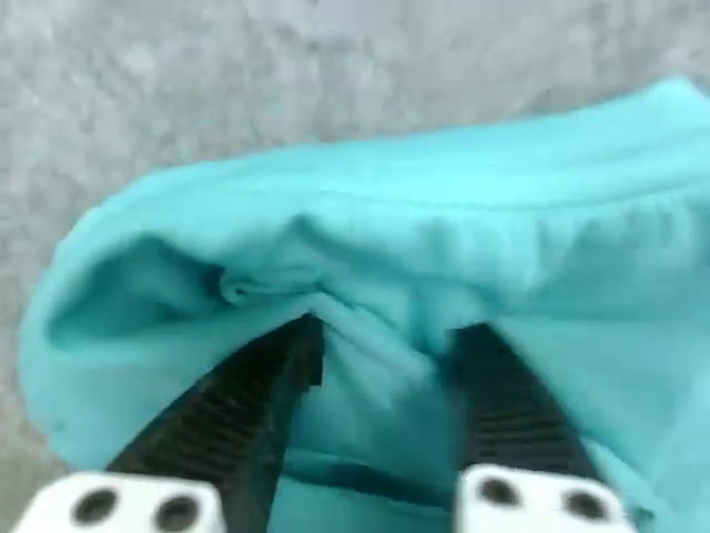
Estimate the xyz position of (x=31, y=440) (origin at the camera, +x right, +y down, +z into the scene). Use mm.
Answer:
(-85, 48, 135)

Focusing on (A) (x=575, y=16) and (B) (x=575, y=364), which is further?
(B) (x=575, y=364)

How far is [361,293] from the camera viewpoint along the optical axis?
4.32 inches

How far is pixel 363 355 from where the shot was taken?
0.374ft

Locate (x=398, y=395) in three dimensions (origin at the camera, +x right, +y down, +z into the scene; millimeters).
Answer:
(11, 31, 115)

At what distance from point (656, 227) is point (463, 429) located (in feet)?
0.178

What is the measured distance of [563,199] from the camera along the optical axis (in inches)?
3.90

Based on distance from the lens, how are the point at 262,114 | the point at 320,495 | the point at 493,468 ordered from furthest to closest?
the point at 320,495 → the point at 262,114 → the point at 493,468

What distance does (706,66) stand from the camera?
0.093m

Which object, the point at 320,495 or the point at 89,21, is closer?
the point at 89,21

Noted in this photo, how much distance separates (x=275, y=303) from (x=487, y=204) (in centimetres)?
4.9

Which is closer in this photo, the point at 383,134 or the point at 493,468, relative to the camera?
the point at 493,468

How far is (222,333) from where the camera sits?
0.108 meters

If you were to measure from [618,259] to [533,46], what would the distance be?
4.5 cm

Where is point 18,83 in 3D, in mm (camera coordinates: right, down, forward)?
(-63, -34, 96)

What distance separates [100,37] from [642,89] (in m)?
0.102

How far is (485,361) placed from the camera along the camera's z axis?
4.16 inches

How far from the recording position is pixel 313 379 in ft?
0.377

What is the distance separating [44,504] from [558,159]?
0.337ft

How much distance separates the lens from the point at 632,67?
0.094m

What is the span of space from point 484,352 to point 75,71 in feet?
0.323

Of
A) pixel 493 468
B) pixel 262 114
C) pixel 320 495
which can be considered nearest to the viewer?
pixel 493 468

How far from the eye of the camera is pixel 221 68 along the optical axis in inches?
3.74
